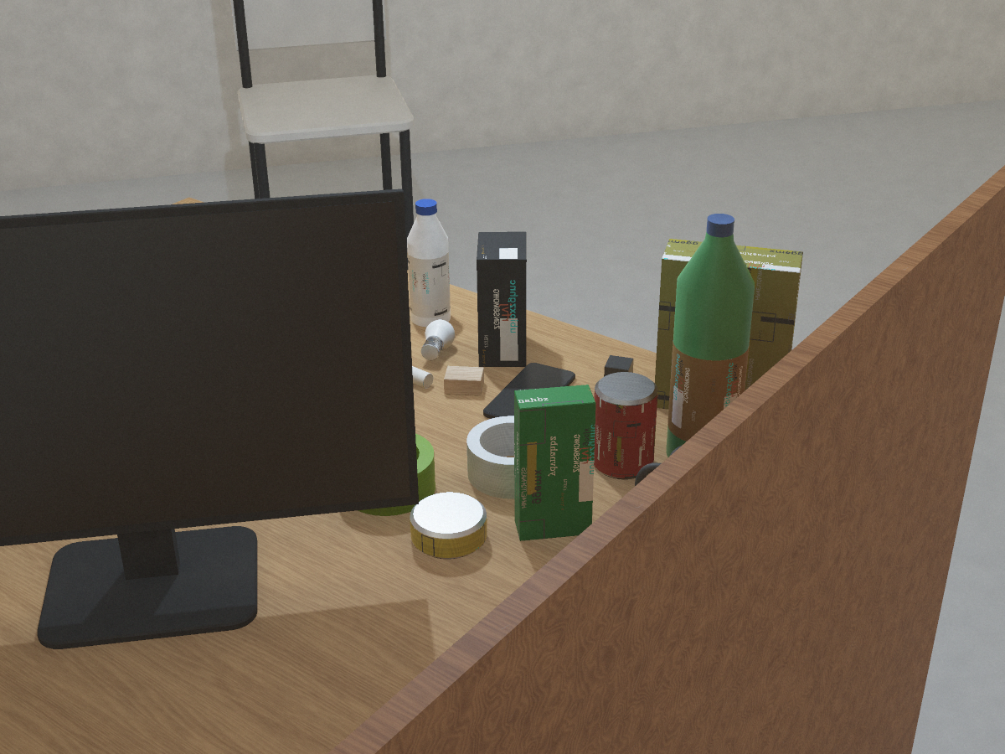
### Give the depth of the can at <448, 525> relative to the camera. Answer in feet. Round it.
5 feet

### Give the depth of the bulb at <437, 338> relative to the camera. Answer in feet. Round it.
6 feet

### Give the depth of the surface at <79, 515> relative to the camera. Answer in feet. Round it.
4 feet

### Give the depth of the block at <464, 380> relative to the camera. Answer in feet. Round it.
6 feet

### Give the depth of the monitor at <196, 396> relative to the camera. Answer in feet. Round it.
4 feet

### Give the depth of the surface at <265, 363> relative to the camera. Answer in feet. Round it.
4 feet

